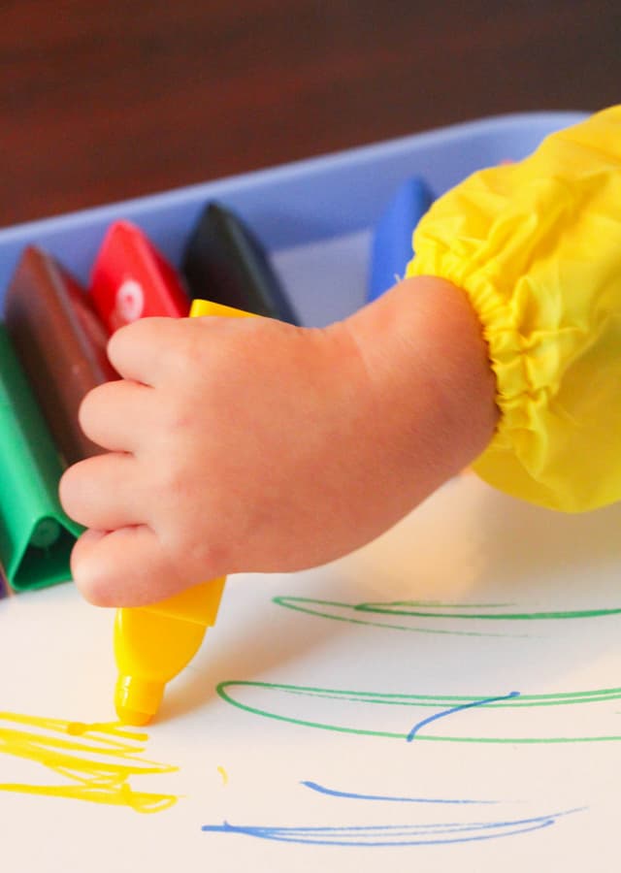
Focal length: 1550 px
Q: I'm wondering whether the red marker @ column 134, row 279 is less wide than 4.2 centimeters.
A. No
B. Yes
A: B. Yes
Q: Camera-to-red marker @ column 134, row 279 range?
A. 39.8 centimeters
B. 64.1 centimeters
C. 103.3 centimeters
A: A. 39.8 centimeters
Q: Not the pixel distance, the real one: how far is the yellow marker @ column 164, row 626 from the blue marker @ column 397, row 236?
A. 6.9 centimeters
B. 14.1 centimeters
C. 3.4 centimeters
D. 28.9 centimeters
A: B. 14.1 centimeters
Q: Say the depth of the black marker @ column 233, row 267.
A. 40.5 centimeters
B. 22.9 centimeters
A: A. 40.5 centimeters
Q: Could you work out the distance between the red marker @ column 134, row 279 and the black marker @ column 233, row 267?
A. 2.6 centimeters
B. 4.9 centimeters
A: A. 2.6 centimeters
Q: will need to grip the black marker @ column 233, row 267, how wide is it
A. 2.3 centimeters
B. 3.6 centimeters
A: A. 2.3 centimeters
